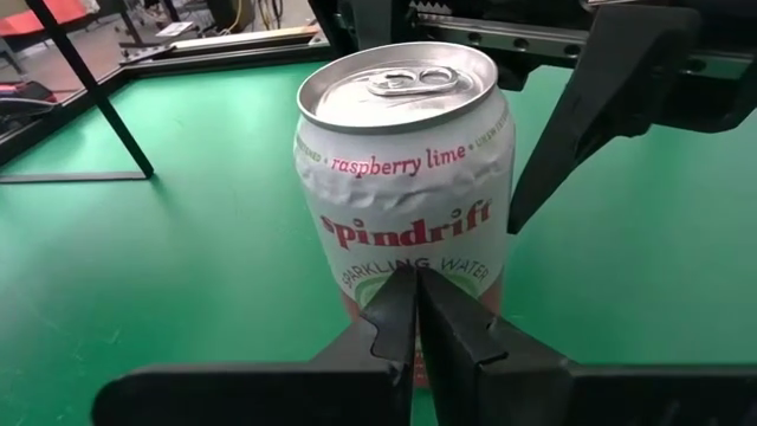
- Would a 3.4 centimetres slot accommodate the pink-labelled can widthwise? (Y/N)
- N
